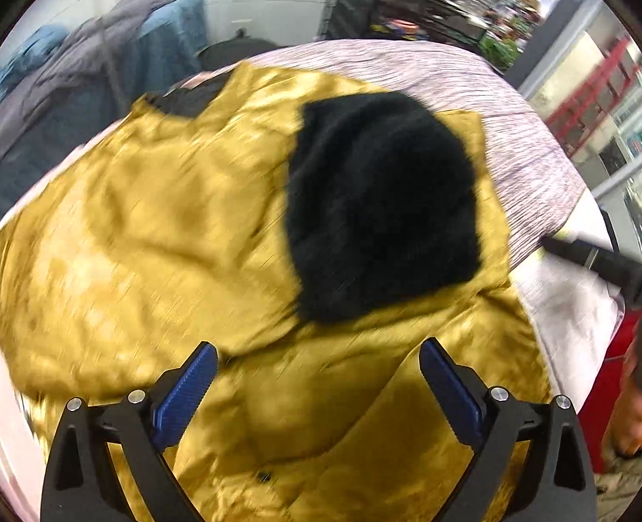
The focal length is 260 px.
Please report the distance between the lens and point (x=178, y=383). In millimetres, please.
Looks like 74 millimeters.

Tell me how far into the scene point (x=377, y=59) sits, measured from the camera. In millimetres, please.
Around 277 millimeters.

Compute the depth of point (x=358, y=48) in camera coordinates. In millimetres, please.
The camera is 281 millimeters from point (x=358, y=48).

How far away does point (x=472, y=118) sit from the point where this was shot? In millimetres, please.
The camera is 196 millimeters from point (x=472, y=118).

How far away does point (x=483, y=395) sit from the point where this was shot? In millimetres, please.
That's 67 millimeters.

how far away is point (x=481, y=148) from the camera in this shot
In millimetres, please.
Looks like 188 millimeters.

Tell me the distance from the viewpoint to point (x=336, y=45). In millimetres, please.
Maybe 279 millimeters.

